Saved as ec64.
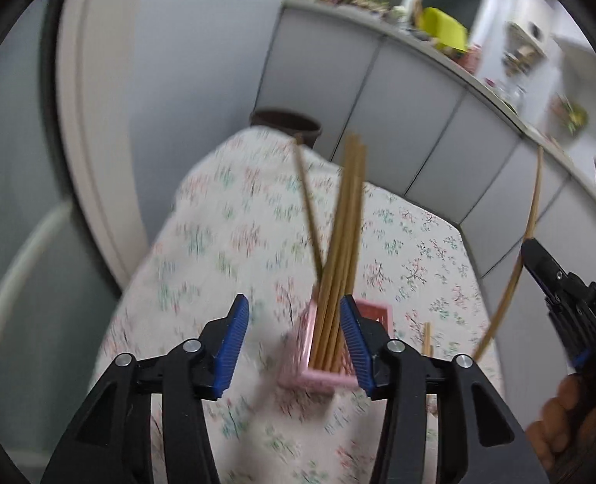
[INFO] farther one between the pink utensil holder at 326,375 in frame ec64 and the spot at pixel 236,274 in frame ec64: The spot at pixel 236,274 in frame ec64.
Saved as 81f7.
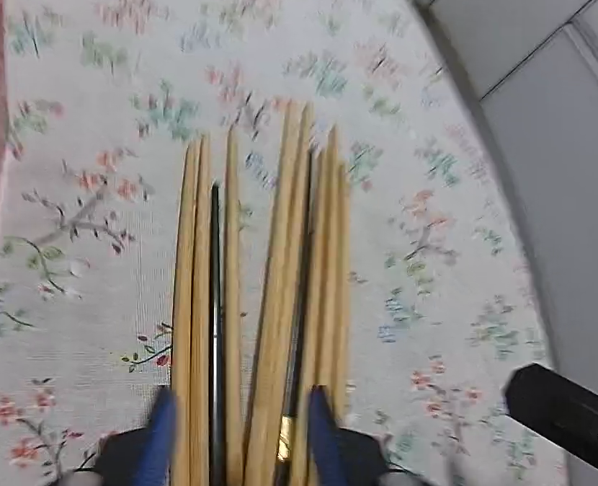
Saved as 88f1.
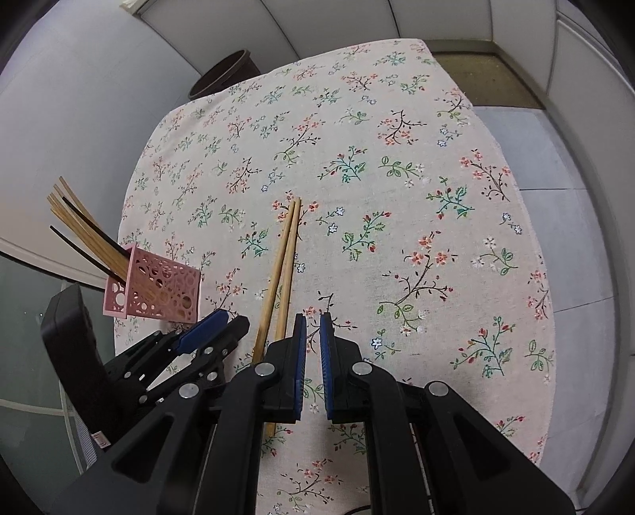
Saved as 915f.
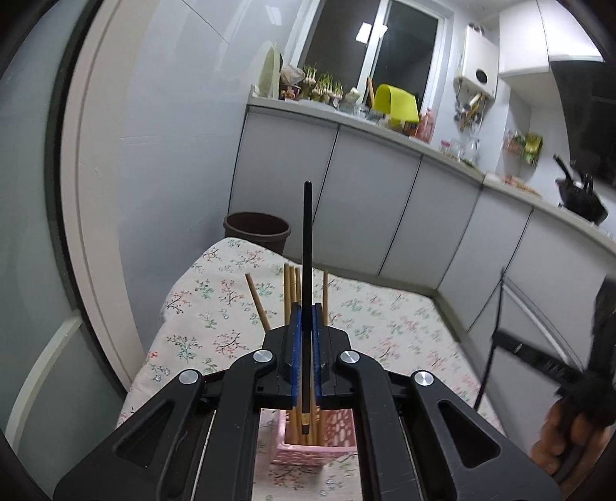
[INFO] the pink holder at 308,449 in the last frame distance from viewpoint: 15 centimetres.
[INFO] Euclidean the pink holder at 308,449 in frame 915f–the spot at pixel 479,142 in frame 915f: 191 centimetres.
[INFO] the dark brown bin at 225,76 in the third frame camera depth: 53 centimetres.
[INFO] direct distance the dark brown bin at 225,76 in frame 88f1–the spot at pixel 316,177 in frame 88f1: 59 centimetres.
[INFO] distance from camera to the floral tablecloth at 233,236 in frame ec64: 32 centimetres.
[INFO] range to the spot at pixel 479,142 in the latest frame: 125 centimetres.
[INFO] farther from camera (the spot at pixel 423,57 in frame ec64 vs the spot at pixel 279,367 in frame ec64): The spot at pixel 423,57 in frame ec64.
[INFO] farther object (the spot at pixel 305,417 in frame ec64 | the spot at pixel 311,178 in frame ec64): The spot at pixel 311,178 in frame ec64.
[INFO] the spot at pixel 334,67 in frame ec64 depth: 73 centimetres.
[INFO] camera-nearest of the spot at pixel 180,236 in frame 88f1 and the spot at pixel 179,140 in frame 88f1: The spot at pixel 180,236 in frame 88f1.
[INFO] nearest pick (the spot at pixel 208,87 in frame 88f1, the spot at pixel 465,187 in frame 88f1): The spot at pixel 465,187 in frame 88f1.
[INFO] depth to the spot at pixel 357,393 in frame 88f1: 7 centimetres.
